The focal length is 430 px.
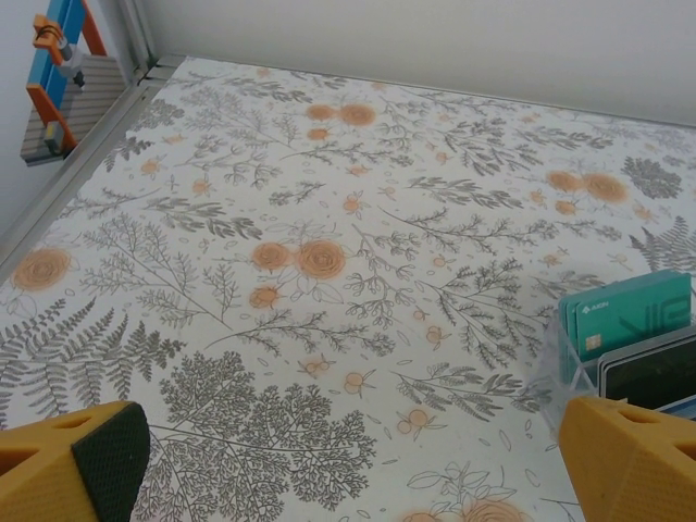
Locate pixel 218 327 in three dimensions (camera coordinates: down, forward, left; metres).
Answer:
(0.048, 0.308, 0.090)

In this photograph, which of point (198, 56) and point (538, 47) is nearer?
point (538, 47)

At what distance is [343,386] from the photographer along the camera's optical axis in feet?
0.941

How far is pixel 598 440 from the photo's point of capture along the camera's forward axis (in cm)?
8.0

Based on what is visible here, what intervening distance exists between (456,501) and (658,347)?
0.148 metres

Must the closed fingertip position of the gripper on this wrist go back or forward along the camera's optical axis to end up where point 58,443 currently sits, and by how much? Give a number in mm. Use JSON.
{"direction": "back", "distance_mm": 22}

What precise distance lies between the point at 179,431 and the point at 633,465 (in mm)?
255

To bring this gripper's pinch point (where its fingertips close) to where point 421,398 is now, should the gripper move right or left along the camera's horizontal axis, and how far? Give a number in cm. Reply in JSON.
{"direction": "right", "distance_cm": 5.0}

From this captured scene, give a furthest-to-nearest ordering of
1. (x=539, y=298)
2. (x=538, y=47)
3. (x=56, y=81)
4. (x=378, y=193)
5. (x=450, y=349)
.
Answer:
(x=538, y=47) → (x=56, y=81) → (x=378, y=193) → (x=539, y=298) → (x=450, y=349)

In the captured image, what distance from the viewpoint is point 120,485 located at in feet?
0.278

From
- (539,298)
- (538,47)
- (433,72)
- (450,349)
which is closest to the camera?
(450,349)

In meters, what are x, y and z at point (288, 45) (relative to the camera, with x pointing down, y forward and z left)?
(-0.285, 0.561, 0.072)

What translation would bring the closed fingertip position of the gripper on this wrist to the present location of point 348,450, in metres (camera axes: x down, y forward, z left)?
(0.082, 0.169, -0.001)

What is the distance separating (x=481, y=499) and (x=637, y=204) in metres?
0.321

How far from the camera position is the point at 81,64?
1.571 feet

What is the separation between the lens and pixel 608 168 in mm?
438

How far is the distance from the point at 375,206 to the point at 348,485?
230mm

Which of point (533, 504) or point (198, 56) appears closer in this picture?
point (533, 504)

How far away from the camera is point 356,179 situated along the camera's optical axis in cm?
40.8

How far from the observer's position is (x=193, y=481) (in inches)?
9.77

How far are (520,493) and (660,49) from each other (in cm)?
51.4

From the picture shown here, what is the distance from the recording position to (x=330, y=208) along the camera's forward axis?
0.384 m

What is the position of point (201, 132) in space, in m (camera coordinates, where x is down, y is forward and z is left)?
(-0.133, 0.440, 0.146)

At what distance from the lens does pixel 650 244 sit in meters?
0.377

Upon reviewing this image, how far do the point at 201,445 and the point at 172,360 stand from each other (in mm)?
63

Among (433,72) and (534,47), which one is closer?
(534,47)

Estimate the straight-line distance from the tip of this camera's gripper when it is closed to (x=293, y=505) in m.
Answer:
0.185
